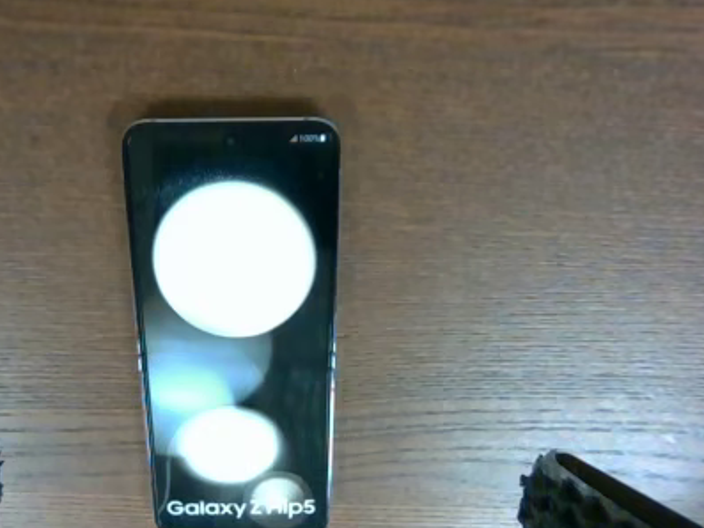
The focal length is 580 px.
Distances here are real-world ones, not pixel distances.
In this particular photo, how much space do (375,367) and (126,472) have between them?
0.11 meters

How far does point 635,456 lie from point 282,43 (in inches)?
8.32

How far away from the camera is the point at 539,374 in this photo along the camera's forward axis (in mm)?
232

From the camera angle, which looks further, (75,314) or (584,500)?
(75,314)

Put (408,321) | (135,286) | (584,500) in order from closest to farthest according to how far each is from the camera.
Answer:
(584,500) → (135,286) → (408,321)

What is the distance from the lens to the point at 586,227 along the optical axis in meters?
0.22

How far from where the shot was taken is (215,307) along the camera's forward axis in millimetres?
201

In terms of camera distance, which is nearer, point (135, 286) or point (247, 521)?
point (135, 286)

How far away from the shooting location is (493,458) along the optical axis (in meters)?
0.24

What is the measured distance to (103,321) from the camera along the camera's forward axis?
0.667 ft

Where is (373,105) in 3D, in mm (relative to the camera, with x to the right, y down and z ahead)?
(6, -53, 195)

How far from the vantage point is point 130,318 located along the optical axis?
0.672 feet

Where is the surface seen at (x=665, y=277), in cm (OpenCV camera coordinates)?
(11.3, 0.5, 22.6)

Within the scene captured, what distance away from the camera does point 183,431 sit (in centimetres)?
21.2

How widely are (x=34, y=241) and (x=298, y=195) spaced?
9.6 centimetres

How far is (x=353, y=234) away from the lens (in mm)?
206

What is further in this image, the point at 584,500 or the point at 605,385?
the point at 605,385

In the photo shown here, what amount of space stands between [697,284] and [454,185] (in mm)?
100

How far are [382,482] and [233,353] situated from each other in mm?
85

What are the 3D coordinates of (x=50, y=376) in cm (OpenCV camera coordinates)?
(-11.5, 4.3, 20.6)

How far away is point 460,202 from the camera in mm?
209

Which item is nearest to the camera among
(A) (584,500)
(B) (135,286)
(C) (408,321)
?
(A) (584,500)

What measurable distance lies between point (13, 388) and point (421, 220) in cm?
16.6
